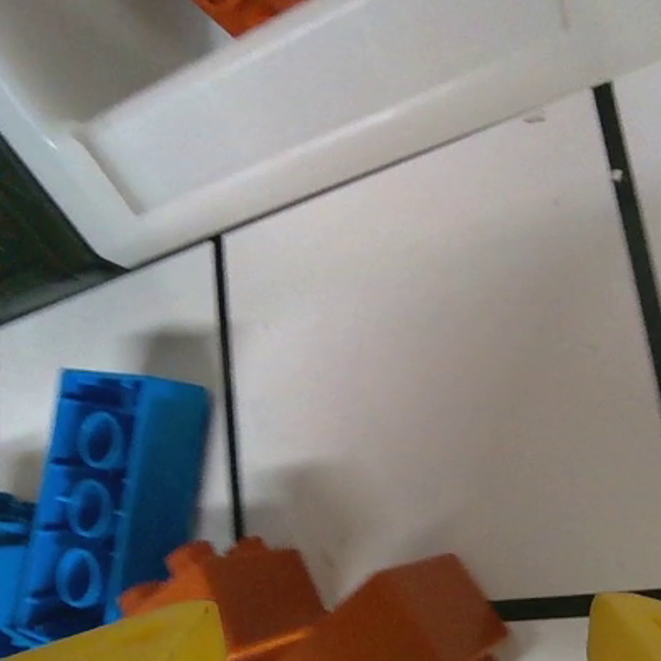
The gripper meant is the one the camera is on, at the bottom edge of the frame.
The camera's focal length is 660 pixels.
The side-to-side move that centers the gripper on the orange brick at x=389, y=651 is 0.2 cm left.
